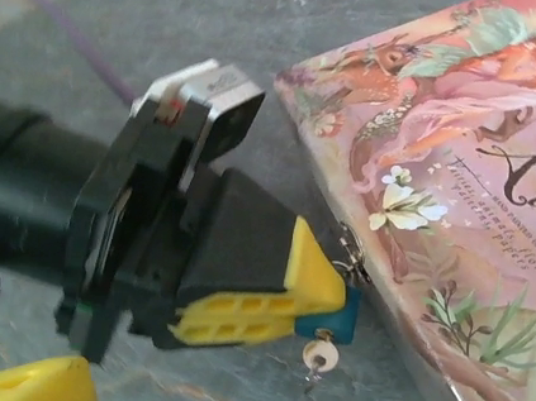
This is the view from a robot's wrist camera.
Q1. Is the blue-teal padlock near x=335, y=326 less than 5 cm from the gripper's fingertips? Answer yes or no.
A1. No

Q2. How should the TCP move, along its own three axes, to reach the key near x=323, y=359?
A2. 0.7 cm to the left, 8.1 cm down, 8.8 cm forward

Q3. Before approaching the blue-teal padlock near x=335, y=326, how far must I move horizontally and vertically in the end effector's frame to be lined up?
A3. 0.2 cm to the left, 6.4 cm down

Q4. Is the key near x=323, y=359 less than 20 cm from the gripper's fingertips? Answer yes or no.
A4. Yes

